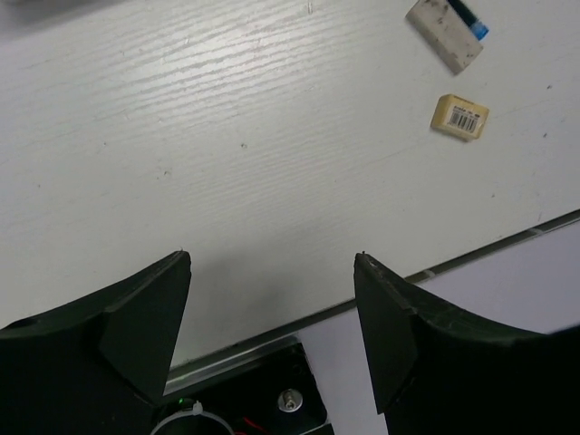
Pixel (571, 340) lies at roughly 40 mm from the camera.
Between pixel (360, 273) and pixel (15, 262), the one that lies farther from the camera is pixel (15, 262).
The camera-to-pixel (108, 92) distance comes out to 222 mm.
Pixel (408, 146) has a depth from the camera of 255 mm.
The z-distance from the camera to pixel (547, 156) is 272 mm.
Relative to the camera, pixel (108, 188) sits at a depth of 233 mm.
